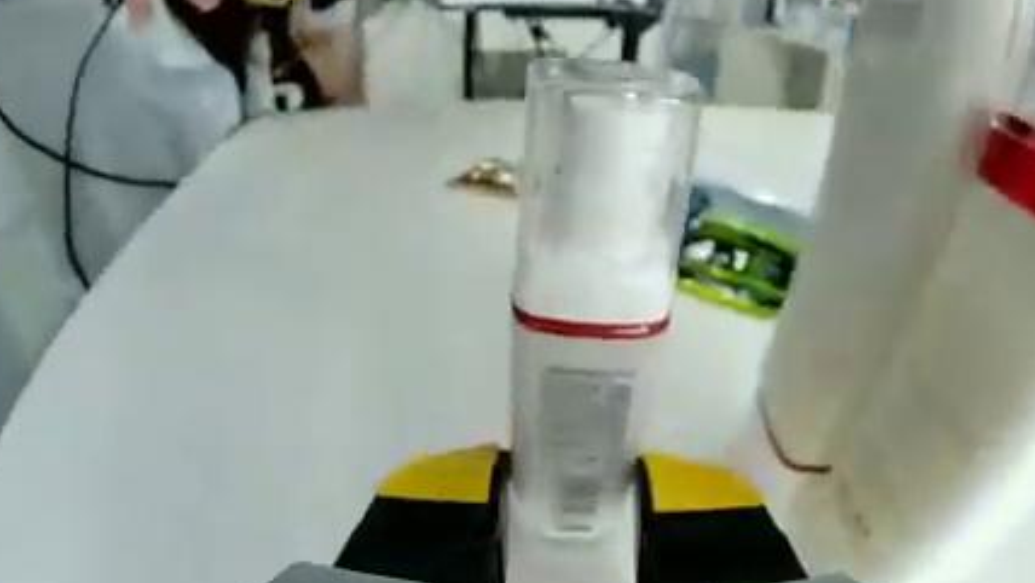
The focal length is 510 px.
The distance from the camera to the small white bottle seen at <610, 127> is 7.1 centimetres.
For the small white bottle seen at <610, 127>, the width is 2.7 centimetres.
